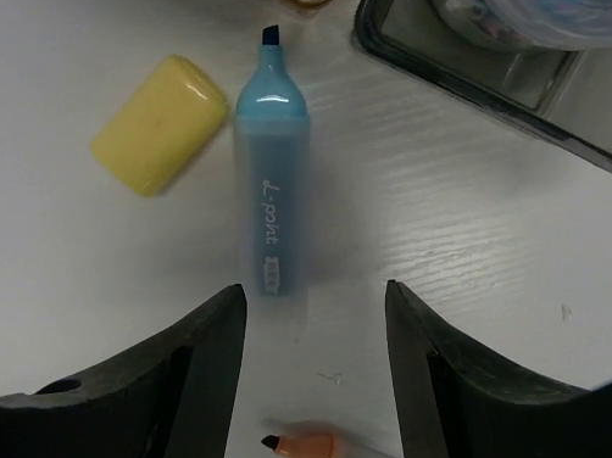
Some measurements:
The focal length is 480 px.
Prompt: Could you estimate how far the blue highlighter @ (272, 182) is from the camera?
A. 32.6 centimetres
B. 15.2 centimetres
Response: B. 15.2 centimetres

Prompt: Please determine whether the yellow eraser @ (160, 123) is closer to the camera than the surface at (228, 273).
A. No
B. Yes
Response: B. Yes

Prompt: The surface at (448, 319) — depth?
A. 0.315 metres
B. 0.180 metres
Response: B. 0.180 metres

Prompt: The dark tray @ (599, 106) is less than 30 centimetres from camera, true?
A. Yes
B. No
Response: A. Yes

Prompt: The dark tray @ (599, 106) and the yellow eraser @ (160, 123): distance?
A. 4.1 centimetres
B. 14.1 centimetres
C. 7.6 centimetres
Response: B. 14.1 centimetres

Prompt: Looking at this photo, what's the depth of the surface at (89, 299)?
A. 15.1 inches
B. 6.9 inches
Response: B. 6.9 inches

